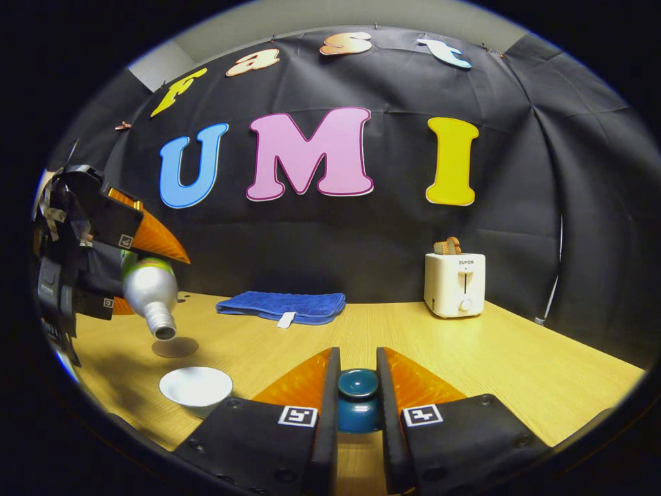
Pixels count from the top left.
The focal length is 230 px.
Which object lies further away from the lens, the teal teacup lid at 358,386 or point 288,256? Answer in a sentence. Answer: Measured from the camera, the farther of the teal teacup lid at 358,386 and point 288,256 is point 288,256.
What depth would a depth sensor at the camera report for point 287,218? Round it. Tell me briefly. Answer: The z-distance from the camera to point 287,218 is 66 cm.
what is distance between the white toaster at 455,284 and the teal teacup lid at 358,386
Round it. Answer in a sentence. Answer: In the real scene, the white toaster at 455,284 and the teal teacup lid at 358,386 are separated by 45 cm, point to point.
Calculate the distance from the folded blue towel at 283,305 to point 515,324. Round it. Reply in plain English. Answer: Straight-line distance, the folded blue towel at 283,305 to point 515,324: 62 cm.
